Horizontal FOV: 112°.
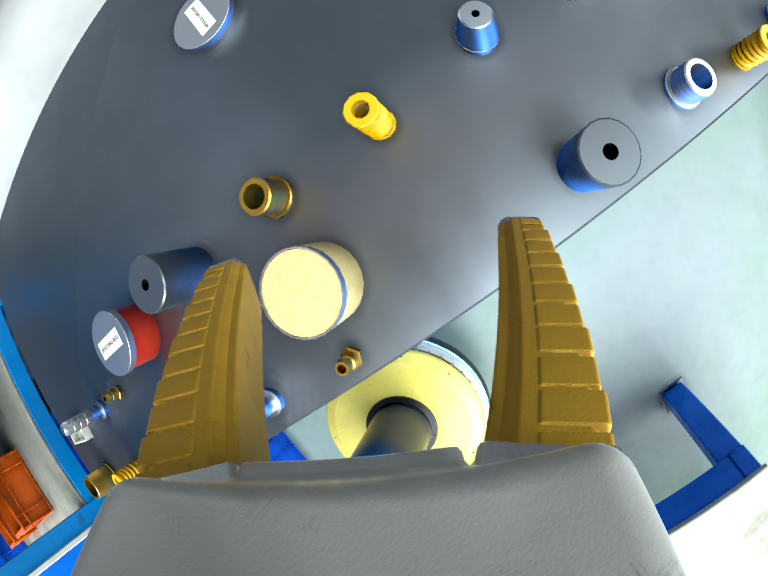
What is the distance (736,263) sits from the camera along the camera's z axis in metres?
0.91

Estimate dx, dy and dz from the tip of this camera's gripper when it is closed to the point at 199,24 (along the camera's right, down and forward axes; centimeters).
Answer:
(-17.5, -24.8, 12.4)

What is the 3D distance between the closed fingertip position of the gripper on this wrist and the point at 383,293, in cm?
13.8

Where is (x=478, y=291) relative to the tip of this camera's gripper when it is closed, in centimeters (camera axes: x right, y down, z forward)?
(7.5, 1.2, 11.8)

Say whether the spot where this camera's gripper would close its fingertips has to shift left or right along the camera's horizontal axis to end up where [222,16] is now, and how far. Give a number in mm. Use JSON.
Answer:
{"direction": "left", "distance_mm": 148}

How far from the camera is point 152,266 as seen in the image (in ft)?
0.91

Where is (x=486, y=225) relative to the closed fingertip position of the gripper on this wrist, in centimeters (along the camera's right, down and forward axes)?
(7.9, -3.6, 10.7)

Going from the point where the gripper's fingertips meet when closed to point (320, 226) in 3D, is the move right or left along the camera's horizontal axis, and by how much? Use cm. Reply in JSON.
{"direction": "left", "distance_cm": 4.6}

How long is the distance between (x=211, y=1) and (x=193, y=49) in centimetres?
5.3

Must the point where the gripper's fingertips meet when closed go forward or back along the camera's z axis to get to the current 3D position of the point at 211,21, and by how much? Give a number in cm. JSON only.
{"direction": "forward", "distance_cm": 12.0}

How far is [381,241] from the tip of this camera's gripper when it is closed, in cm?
13.2

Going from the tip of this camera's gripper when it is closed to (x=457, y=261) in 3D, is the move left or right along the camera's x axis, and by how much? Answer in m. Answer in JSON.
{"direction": "right", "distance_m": 0.059}

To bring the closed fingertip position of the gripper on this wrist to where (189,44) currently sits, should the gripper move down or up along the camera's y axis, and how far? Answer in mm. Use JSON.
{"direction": "up", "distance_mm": 229}

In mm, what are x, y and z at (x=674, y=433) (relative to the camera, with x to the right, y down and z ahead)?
(1033, 517, 1057)

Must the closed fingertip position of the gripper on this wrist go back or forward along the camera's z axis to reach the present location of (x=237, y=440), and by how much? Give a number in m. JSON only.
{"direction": "back", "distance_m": 0.095}

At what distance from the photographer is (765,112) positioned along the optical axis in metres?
0.77

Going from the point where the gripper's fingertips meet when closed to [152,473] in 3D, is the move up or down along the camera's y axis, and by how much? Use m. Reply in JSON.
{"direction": "down", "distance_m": 0.046}

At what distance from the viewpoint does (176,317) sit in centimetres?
36.8

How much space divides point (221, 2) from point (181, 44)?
5.8cm

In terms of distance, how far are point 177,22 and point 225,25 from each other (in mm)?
67
